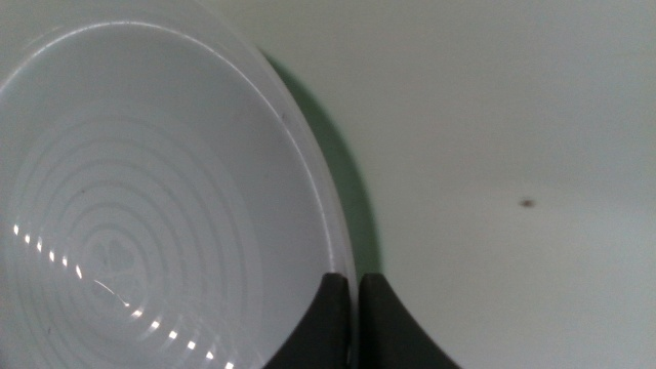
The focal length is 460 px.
Operator: Point <195, 43> closer than 0.4 metres to the lens? Write 1 for yes and 0 for no.
Robot: 1
Operator: How far away from the viewer does point <333, 204> sit in m? Answer in a sentence.
Robot: Point <333, 204> lies at roughly 0.177 metres from the camera.
Operator: From where this photo was taken, how far away is point <212, 325> in m? Answer in a sentence.
Robot: From the lens, point <212, 325> is about 0.191 metres away.
Operator: How far away from the viewer does point <107, 48> sit in m? Answer in a sentence.
Robot: As far as I can tell, point <107, 48> is 0.203 metres from the camera.
